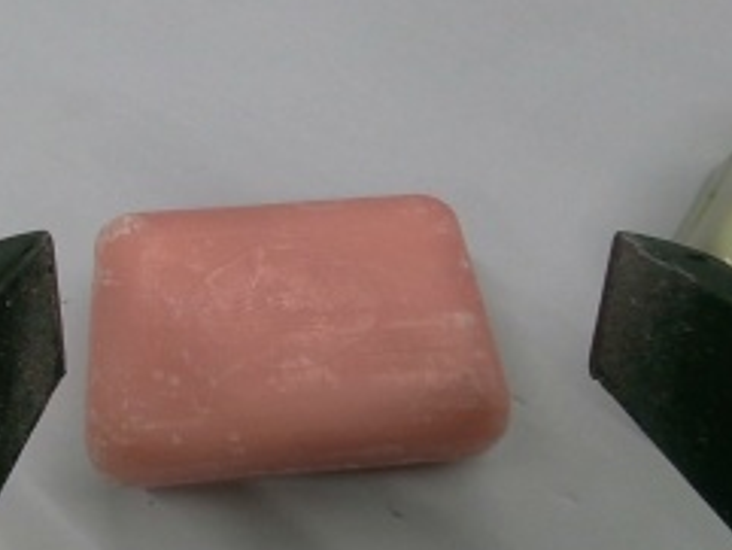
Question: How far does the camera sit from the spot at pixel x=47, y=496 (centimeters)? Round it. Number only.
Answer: 13

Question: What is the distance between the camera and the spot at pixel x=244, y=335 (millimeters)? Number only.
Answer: 120

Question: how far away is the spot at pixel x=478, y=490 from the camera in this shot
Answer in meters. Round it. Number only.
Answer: 0.14

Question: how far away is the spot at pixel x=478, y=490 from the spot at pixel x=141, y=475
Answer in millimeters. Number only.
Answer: 68

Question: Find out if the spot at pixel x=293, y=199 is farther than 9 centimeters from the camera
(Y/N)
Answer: Y.

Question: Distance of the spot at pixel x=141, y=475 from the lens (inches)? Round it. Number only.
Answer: 5

